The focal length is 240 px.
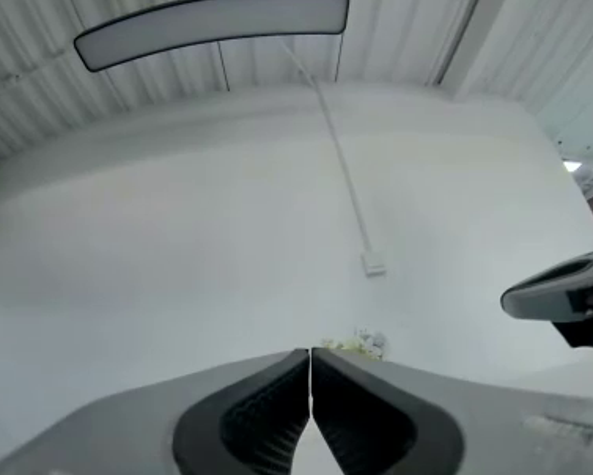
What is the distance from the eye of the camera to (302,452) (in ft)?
2.015

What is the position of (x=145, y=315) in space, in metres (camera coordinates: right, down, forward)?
(-0.626, 0.322, 0.883)

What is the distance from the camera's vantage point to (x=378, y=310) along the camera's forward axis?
2.845 feet

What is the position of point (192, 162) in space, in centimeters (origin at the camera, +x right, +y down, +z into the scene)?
(-56.1, -39.8, 120.1)

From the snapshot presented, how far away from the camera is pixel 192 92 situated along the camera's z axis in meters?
1.446

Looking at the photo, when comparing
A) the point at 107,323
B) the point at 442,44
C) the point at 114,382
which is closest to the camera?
the point at 114,382

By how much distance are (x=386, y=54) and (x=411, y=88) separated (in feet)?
1.123

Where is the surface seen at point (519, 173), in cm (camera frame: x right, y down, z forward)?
(149.6, -42.9, 118.4)

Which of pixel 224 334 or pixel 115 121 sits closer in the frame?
pixel 224 334

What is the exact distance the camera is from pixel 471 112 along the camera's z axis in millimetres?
1428

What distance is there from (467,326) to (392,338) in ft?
1.151

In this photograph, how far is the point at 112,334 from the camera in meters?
0.847

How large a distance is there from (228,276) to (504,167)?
1758mm

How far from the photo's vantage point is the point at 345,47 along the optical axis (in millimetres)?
1277

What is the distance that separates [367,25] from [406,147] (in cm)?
82.9

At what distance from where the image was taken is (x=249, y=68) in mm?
1357

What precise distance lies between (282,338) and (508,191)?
1518 mm

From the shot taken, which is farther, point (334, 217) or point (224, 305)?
point (334, 217)

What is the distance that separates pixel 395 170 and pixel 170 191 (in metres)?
1.163

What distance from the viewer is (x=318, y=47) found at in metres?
1.268

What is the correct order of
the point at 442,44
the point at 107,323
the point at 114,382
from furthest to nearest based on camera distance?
the point at 442,44, the point at 107,323, the point at 114,382

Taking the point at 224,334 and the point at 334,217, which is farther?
the point at 334,217

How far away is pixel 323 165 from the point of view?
1.166 m
